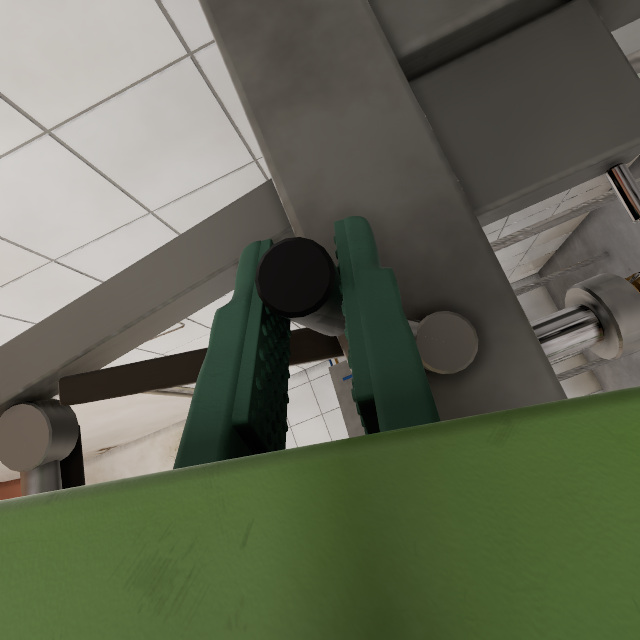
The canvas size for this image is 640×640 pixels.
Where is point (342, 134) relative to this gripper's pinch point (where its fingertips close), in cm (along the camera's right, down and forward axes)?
(1.4, -5.8, 4.5)

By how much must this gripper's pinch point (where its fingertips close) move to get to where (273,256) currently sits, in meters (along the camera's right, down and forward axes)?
(-0.008, 0.015, -0.048)

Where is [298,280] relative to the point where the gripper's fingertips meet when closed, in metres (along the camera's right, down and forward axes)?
(-0.002, 0.021, -0.050)

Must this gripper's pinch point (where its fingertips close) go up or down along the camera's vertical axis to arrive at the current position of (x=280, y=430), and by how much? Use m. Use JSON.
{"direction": "down", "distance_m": 0.056}

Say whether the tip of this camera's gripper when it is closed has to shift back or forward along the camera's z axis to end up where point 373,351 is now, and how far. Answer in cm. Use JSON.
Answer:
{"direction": "back", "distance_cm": 6.7}

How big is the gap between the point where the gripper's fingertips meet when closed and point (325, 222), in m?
0.045

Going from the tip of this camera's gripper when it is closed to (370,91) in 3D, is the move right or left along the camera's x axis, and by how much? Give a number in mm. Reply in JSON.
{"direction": "right", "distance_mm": 28}

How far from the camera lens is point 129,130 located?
0.535 meters

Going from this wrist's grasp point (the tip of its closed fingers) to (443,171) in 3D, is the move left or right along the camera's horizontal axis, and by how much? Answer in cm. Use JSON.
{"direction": "right", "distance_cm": 5.9}

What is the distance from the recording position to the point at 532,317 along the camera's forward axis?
2189mm

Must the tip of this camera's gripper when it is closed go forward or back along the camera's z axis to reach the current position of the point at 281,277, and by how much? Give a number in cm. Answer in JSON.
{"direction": "back", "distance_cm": 4.9}

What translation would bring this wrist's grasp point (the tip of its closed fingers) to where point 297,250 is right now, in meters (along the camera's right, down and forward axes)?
(-0.002, 0.014, -0.049)

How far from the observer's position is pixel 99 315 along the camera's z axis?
0.788ft

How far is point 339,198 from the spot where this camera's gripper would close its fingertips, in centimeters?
5.1

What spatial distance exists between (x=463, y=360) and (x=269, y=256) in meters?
0.088

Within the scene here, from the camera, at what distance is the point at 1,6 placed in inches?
14.64

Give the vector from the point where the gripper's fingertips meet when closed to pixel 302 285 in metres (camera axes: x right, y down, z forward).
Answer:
(-0.001, 0.022, -0.050)

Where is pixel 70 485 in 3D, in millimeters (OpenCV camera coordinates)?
(-174, 115, 274)
